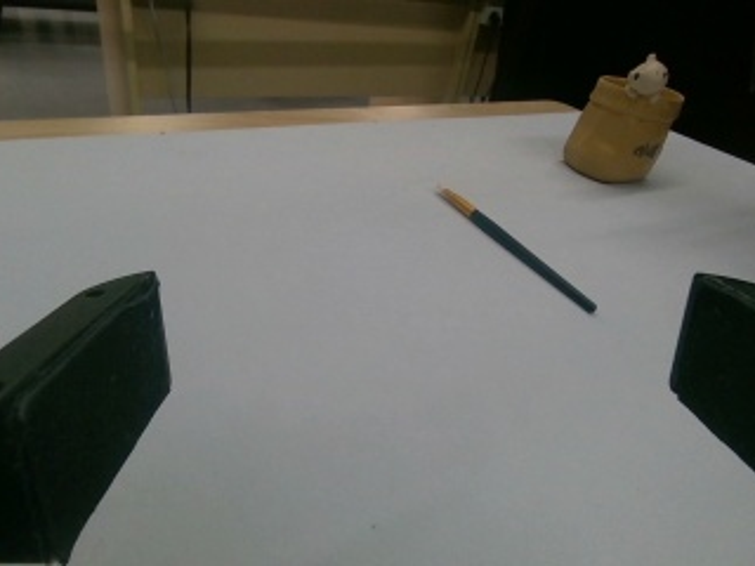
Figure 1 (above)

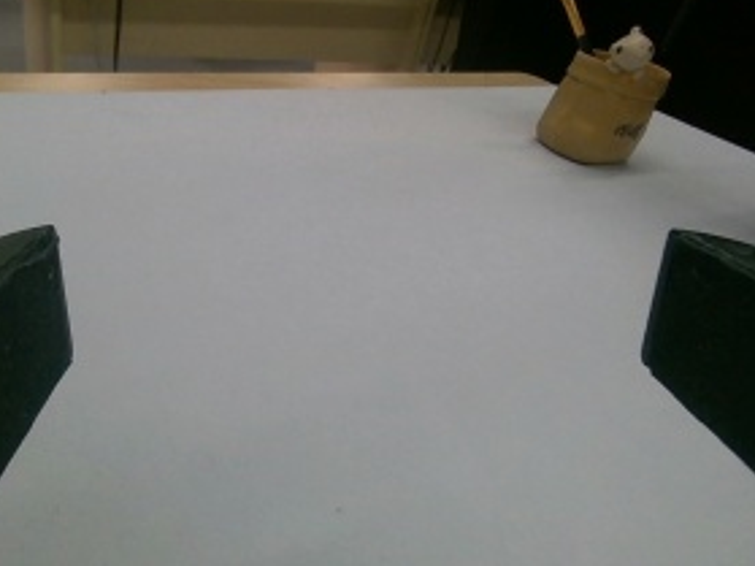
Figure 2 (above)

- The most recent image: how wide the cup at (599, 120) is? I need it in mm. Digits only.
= 73
